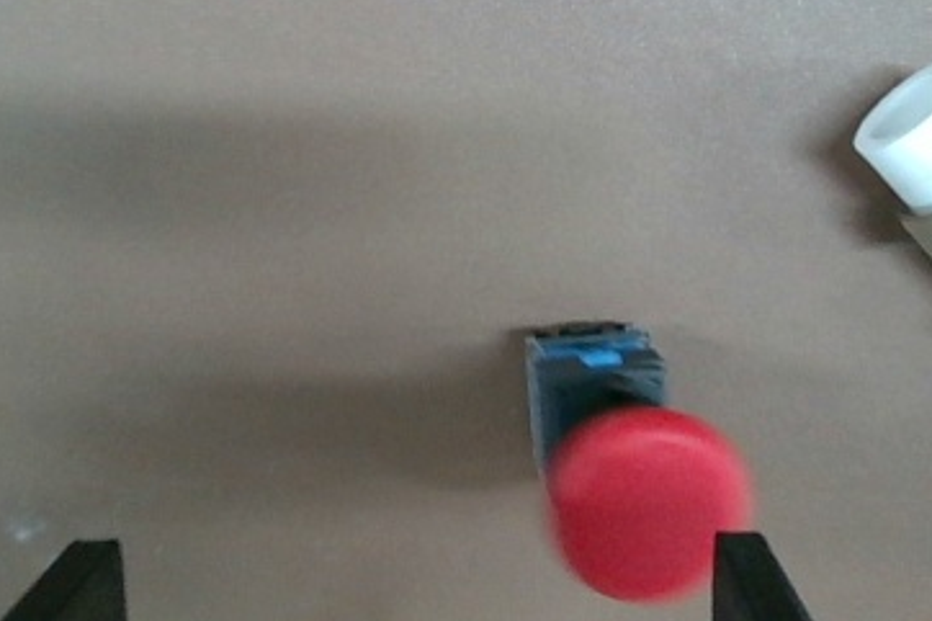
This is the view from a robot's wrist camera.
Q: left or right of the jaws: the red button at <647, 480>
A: Should be right.
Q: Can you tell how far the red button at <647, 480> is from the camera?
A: The depth is 19.2 centimetres.
